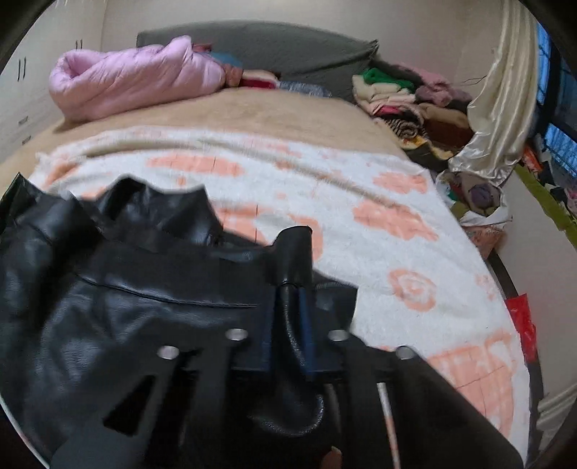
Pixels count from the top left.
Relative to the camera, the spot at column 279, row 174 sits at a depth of 345 mm.
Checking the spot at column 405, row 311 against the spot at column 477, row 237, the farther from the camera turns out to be the spot at column 477, row 237.
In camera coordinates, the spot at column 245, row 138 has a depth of 423 mm.
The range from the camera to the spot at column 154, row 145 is 354 mm.
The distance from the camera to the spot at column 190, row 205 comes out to 212 mm.
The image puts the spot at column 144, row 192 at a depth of 235 mm.
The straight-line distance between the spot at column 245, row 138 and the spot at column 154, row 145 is 191 mm.
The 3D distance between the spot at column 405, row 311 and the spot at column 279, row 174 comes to 268 mm.
